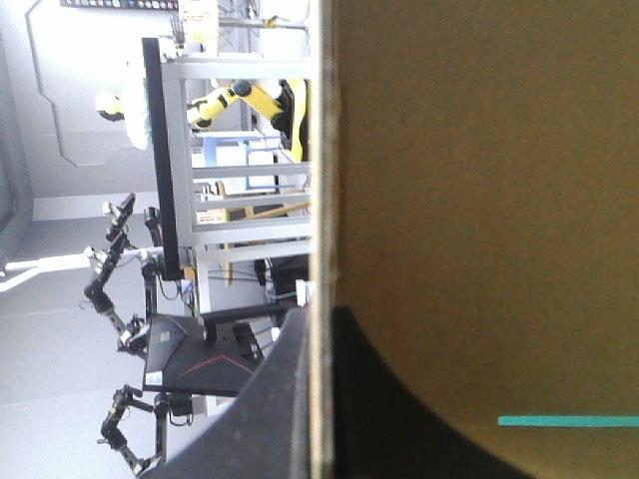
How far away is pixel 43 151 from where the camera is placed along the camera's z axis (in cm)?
425.9

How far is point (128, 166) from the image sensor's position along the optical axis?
4.428 metres

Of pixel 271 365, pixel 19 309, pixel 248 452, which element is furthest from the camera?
pixel 19 309

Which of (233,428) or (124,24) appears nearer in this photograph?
(233,428)

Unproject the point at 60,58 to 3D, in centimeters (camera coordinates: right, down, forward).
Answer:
(-204.8, -126.1, 400.7)

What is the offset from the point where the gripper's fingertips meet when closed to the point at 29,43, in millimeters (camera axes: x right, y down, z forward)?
(-2248, -1383, 3800)

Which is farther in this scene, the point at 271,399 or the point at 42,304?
the point at 42,304

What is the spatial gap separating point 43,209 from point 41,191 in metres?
0.167

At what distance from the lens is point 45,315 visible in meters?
3.747

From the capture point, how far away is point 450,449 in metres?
0.063

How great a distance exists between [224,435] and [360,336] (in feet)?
0.126

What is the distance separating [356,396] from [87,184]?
482.9 cm

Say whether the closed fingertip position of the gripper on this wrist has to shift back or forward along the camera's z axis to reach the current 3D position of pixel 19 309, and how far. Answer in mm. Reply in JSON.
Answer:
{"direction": "forward", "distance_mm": 3625}

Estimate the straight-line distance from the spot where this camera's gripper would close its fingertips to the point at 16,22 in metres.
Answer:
4.637

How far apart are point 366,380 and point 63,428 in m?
3.688

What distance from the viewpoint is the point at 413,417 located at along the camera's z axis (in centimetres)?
7.2

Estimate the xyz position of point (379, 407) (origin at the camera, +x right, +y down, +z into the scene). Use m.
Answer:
(0.010, 0.029, 0.075)

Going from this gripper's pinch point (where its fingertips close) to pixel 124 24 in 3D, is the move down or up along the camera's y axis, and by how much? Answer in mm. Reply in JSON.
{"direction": "up", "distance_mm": 1567}

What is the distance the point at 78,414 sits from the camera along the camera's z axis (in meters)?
3.221

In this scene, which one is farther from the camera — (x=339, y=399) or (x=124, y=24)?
(x=124, y=24)

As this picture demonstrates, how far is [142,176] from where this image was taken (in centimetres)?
447.6

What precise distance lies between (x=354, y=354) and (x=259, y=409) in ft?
0.076

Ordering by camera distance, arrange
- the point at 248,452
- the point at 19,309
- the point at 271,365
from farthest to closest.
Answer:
the point at 19,309 → the point at 271,365 → the point at 248,452

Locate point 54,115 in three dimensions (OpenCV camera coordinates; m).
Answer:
(-2.174, -0.833, 4.153)

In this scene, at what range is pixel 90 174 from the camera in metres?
4.412

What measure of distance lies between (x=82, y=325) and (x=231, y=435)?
4.140 m

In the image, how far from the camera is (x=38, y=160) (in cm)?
428.2
